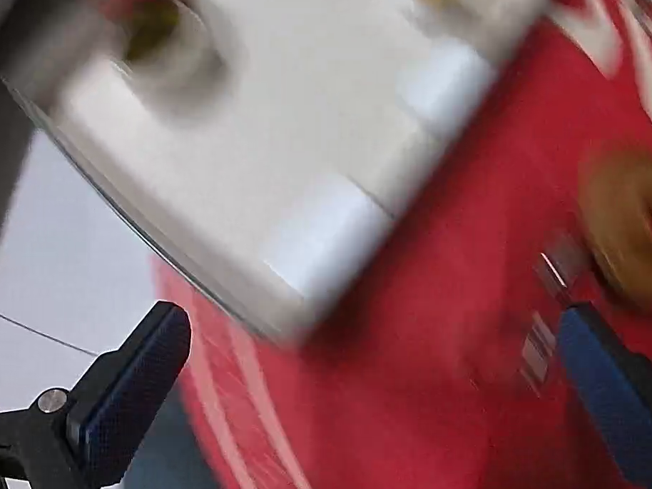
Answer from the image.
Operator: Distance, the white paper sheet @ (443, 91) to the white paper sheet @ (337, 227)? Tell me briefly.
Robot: ~3 inches
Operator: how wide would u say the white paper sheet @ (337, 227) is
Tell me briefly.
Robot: My estimate is 2 inches.
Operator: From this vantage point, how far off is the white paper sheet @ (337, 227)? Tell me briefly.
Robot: I'd say 7 inches.
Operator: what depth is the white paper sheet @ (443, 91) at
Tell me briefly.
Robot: 8 inches or so.
